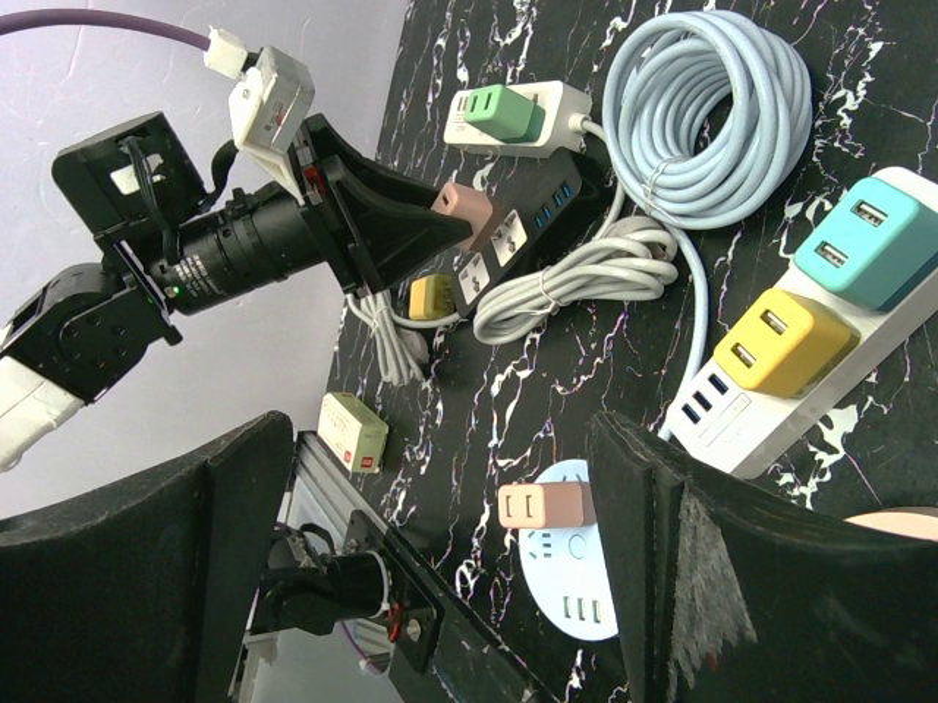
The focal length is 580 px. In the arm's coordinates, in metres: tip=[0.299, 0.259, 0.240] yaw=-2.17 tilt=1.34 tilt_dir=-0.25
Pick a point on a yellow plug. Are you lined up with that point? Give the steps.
Yellow plug: pixel (786, 340)
Spot straight below the gripper: (828, 461)
Gap right in the image ≈ 0.024 m (measured parallel to the ground, though from here the point appears left of the landing spot)
Gap up in the image ≈ 0.042 m
Image right, in the arm's axes = (cos(yaw), sin(yaw)) = (cos(-2.17), sin(-2.17)) = (-0.564, -0.826)
Image up, in the arm's axes = (-sin(yaw), cos(yaw)) = (0.826, -0.564)
Move = gap right · image right + gap up · image up = 0.024 · (-0.564, -0.826) + 0.042 · (0.826, -0.564) = (0.021, -0.044) m
Target = tip + move = (0.299, 0.259) + (0.021, -0.044) = (0.320, 0.215) m
Distance to move = √(0.021² + (-0.044)²) = 0.049 m
Lined up (within 0.02 m)? 0.049 ≥ 0.02, so no
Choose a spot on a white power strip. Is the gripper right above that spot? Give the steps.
White power strip: pixel (748, 428)
Spot straight below the gripper: (828, 461)
Gap right in the image ≈ -0.021 m
Gap up in the image ≈ 0.017 m
Image right, in the arm's axes = (cos(yaw), sin(yaw)) = (cos(-2.17), sin(-2.17)) = (-0.564, -0.826)
Image up, in the arm's axes = (-sin(yaw), cos(yaw)) = (0.826, -0.564)
Move = gap right · image right + gap up · image up = -0.021 · (-0.564, -0.826) + 0.017 · (0.826, -0.564) = (0.026, 0.008) m
Target = tip + move = (0.299, 0.259) + (0.026, 0.008) = (0.325, 0.267) m
Distance to move = √(0.026² + 0.008²) = 0.027 m
Lined up (within 0.02 m)? 0.027 ≥ 0.02, so no
